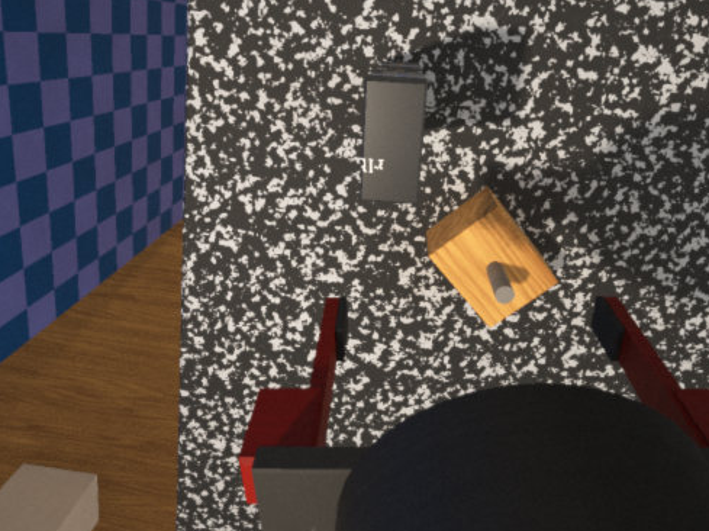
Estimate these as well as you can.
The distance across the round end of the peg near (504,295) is 1.0 cm.
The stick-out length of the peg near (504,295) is 3.4 cm.
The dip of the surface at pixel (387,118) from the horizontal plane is 0 degrees.
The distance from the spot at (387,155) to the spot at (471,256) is 15.0 cm.
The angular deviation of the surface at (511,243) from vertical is 90 degrees.
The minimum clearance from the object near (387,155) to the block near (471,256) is 5.8 cm.
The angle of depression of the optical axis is 66 degrees.
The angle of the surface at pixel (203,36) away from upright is 90 degrees.
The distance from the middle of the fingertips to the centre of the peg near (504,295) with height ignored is 6.1 cm.
